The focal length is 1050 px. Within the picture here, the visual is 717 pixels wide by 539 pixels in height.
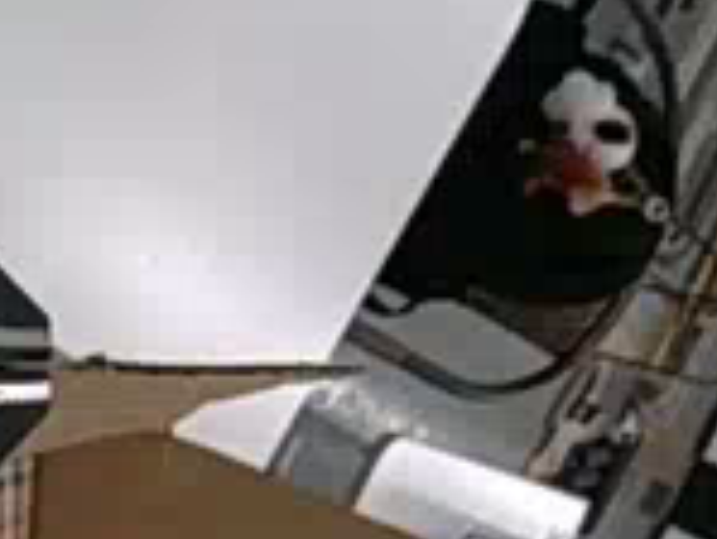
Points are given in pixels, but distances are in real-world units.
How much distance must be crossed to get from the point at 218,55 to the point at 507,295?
863 mm

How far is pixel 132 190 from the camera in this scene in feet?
1.312

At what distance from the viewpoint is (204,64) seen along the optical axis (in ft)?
1.339

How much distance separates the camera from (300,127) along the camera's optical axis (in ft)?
1.558

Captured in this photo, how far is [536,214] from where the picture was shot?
46.04 inches

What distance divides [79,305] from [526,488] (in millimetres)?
1272

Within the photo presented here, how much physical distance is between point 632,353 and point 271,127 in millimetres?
4560

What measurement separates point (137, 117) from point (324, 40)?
0.109 m

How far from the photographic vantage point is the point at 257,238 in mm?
478

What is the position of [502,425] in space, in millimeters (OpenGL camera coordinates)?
(607, -654, -4269)

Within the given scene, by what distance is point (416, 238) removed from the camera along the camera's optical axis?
1.257 meters

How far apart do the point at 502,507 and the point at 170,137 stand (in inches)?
46.52

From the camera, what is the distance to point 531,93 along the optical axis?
1175 mm

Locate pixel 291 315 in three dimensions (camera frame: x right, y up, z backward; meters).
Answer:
(-0.032, -0.024, -0.528)

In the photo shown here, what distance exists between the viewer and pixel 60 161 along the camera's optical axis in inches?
14.39

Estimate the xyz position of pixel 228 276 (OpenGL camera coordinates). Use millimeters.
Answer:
(-56, -4, -471)

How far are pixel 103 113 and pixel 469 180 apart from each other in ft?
2.795

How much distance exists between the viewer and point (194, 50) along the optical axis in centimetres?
40.0
